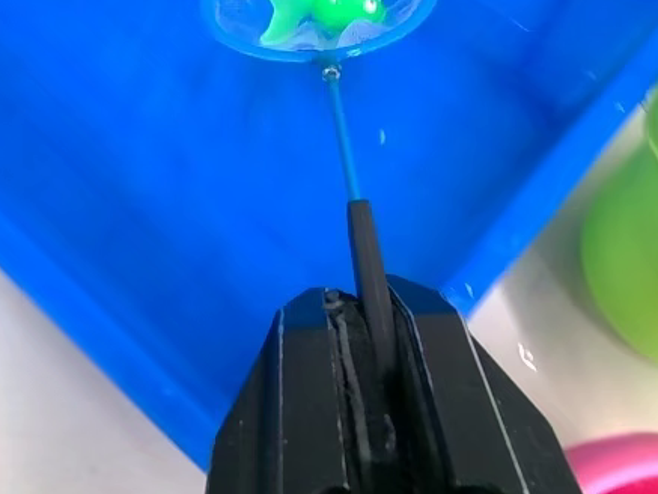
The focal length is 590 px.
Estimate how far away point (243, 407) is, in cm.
6.6
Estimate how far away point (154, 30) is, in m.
0.224
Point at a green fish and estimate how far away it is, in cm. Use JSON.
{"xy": [339, 2], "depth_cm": 17.1}
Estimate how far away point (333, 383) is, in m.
0.064
